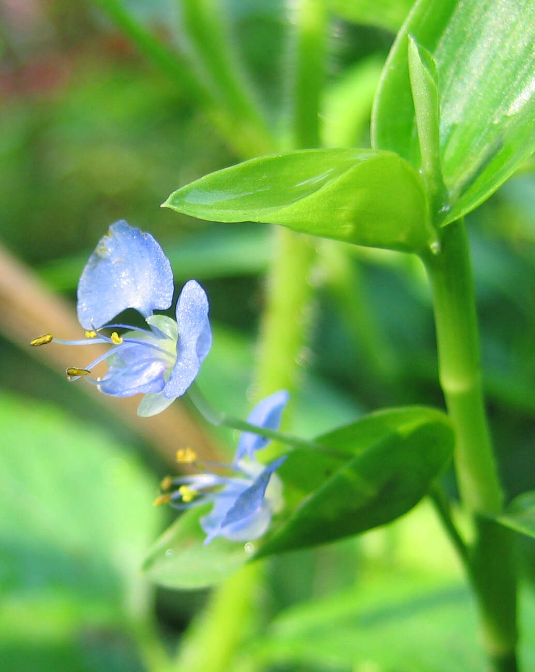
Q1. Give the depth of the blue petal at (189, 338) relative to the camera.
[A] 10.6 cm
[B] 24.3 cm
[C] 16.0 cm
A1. [A] 10.6 cm

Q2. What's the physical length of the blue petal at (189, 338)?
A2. 1.0 cm.

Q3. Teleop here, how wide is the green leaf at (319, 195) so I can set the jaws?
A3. 0.7 cm.

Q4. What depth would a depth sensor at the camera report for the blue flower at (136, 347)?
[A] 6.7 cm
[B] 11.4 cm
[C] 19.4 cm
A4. [B] 11.4 cm

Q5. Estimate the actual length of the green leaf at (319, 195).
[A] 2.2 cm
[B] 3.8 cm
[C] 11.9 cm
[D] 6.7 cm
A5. [A] 2.2 cm

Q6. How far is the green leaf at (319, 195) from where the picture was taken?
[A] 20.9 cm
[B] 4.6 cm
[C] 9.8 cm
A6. [C] 9.8 cm

